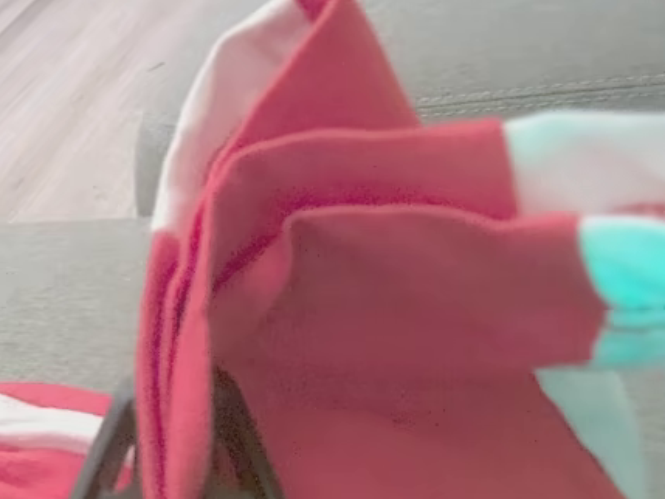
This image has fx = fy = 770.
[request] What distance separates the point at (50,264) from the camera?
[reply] Approx. 34.2 centimeters.
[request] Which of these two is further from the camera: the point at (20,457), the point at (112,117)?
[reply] The point at (112,117).
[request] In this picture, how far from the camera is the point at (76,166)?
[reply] Approx. 118.1 centimeters.
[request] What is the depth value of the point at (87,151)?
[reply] Approx. 121.0 centimeters.
